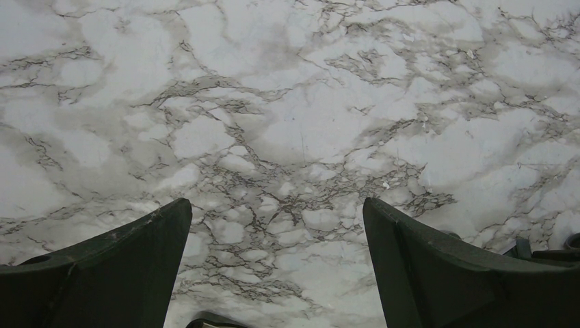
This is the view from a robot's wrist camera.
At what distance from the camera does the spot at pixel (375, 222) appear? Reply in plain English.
The estimated depth of the spot at pixel (375, 222) from the camera is 13.0 cm.
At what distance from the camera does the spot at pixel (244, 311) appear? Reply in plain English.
The estimated depth of the spot at pixel (244, 311) from the camera is 28.5 cm.
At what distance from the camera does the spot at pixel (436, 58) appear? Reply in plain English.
The estimated depth of the spot at pixel (436, 58) from the camera is 35.7 cm.
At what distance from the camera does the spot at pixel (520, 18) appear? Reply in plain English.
The estimated depth of the spot at pixel (520, 18) from the camera is 39.0 cm.
